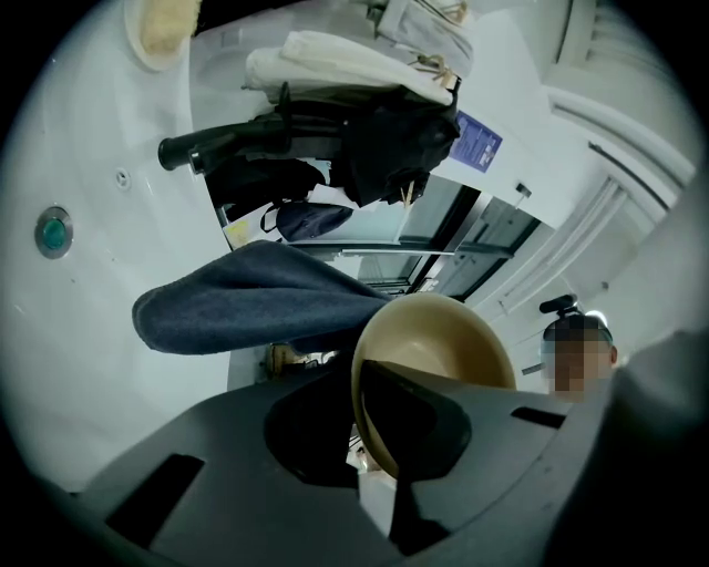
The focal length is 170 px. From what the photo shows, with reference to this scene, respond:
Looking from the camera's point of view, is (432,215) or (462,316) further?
(432,215)

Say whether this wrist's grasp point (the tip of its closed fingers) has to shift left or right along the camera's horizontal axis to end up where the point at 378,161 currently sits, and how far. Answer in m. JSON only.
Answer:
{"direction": "right", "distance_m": 0.059}

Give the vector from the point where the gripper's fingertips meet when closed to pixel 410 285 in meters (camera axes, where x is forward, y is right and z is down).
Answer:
(2.532, 0.829, 0.031)

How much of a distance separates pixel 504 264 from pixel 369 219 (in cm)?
320.1

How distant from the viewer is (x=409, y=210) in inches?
64.92

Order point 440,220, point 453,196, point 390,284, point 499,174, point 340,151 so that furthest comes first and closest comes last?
point 390,284 > point 440,220 > point 453,196 > point 499,174 > point 340,151

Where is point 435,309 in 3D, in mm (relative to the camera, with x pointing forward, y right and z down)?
(130, 64, 25)

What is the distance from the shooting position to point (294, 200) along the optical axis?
26.86 inches

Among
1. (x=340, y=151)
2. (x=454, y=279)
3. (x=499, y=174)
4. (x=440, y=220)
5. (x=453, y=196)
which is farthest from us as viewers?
(x=454, y=279)

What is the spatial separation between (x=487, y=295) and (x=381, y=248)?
10.313 feet

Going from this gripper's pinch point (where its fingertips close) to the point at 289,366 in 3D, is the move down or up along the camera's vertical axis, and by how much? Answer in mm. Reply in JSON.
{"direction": "down", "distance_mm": 1450}

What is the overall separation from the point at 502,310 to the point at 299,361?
450.3 centimetres

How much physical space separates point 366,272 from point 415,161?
1.76 m

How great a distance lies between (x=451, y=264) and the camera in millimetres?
2578

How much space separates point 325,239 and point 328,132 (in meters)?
1.25

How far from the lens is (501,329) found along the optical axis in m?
3.27

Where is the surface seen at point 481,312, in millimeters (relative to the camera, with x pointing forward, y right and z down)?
(3784, 3221, 868)

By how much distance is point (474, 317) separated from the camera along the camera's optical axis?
12.5cm

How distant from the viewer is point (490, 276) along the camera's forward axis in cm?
319.8

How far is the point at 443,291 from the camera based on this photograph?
344.7 cm

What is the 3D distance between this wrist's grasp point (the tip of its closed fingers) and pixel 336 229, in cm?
162.5

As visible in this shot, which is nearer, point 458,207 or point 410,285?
point 458,207

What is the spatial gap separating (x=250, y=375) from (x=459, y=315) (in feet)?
9.56

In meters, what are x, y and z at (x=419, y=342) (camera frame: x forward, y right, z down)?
(0.132, 0.051, 0.053)

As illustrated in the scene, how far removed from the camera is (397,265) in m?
2.25

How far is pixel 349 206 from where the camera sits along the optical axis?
73.3 centimetres

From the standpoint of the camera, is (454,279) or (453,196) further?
(454,279)
